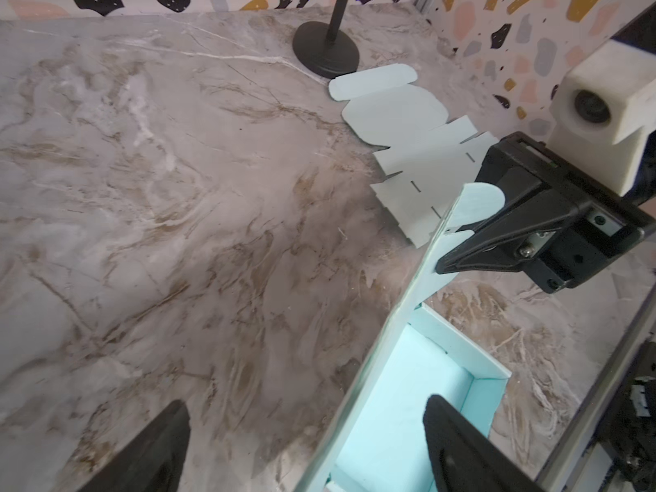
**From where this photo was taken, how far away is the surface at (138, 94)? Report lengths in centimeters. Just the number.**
32.2

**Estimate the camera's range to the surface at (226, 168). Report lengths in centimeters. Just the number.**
32.0

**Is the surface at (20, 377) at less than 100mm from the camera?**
nope

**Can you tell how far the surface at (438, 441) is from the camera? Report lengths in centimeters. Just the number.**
8.4

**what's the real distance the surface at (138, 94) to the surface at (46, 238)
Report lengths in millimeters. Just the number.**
191

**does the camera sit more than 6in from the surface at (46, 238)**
yep

